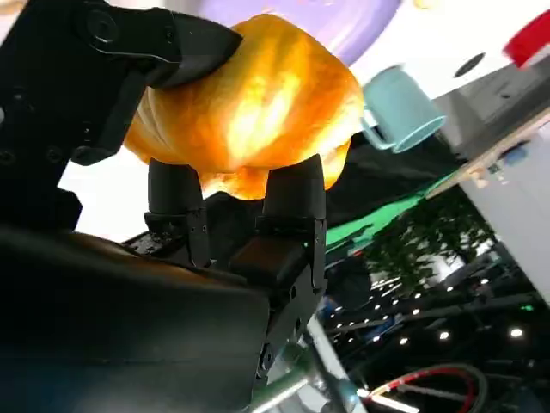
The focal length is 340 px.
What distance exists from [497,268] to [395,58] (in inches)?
157.75

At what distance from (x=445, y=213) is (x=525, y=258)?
0.97 meters

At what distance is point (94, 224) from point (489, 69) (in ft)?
2.50

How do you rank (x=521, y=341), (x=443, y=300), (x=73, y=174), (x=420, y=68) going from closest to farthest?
1. (x=73, y=174)
2. (x=420, y=68)
3. (x=521, y=341)
4. (x=443, y=300)

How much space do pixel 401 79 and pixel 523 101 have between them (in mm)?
1646

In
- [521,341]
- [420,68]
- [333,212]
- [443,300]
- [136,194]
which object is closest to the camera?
[136,194]

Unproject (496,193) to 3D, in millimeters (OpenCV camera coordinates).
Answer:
(1438, -110, 2176)

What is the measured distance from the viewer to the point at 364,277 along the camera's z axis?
289.7cm

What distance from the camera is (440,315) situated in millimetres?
4057

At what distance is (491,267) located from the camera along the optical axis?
3659 mm

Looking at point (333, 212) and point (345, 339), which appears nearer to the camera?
point (333, 212)

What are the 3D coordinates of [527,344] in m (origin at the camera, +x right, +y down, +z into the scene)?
(2.493, 1.336, 3.302)

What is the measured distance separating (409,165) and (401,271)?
268.5cm

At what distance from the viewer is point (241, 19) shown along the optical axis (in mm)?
247

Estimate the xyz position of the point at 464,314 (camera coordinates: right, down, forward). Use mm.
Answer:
(2216, 1228, 3919)

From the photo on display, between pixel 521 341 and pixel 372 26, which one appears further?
pixel 521 341

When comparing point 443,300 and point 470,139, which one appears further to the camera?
point 443,300

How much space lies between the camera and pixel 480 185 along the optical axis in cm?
224.4

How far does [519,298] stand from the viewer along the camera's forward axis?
356.6cm

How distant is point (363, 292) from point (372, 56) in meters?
2.73

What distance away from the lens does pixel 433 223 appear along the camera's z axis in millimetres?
3242

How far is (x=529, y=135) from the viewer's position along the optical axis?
173.8cm

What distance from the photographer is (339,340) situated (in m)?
4.44
